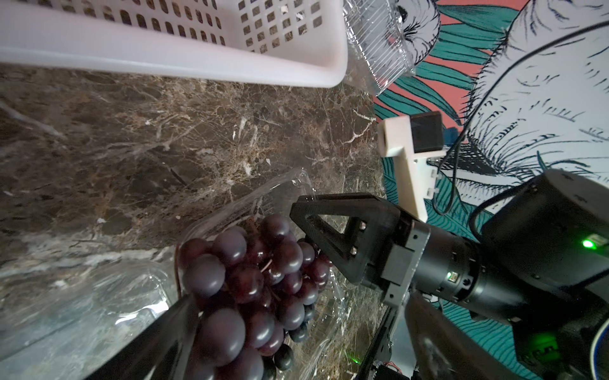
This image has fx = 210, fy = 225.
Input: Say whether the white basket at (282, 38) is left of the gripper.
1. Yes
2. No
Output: 1.
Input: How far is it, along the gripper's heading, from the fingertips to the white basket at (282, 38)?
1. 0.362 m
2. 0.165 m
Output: 2.
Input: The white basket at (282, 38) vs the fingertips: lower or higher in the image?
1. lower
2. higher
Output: 2.
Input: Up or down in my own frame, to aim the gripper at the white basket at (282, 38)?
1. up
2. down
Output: 1.
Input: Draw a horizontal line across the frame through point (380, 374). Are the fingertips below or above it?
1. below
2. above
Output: 2.
